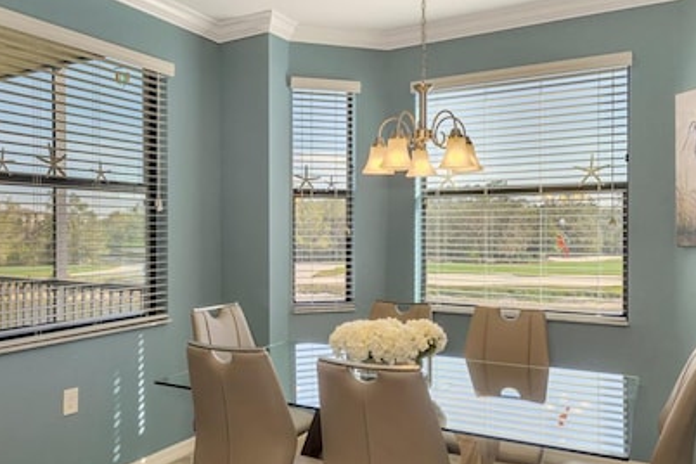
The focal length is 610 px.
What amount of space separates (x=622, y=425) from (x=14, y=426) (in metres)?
2.48

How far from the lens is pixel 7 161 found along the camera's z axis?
265 cm

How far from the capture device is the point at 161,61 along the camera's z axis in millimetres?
3416

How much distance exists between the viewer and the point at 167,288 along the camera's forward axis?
348 centimetres

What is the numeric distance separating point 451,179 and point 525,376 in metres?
1.48

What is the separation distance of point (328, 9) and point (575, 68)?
1.45m

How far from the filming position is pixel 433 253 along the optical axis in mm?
3939

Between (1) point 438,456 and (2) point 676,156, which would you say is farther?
(2) point 676,156

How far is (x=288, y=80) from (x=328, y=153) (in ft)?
1.74

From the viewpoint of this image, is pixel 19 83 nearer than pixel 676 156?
Yes

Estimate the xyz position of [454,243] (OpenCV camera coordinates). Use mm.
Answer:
(669, 71, 3864)

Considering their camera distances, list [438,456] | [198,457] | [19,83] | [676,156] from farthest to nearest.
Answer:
[676,156] > [19,83] > [198,457] > [438,456]

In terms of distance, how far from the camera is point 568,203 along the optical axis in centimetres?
353

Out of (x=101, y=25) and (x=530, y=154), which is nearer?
(x=101, y=25)

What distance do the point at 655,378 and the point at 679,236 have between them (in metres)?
0.77

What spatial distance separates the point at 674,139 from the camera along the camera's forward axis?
3.20 meters

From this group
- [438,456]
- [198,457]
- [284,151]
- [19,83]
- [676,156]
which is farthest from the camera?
[284,151]

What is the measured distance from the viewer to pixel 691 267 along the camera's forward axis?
3.13 metres

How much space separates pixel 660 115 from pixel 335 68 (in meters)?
1.92

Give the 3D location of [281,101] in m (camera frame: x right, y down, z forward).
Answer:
(-0.42, -0.82, 3.79)

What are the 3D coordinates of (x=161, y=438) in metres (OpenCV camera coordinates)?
(-1.07, 1.19, 3.45)

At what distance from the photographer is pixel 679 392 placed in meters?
2.06

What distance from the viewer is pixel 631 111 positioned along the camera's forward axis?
11.0 feet
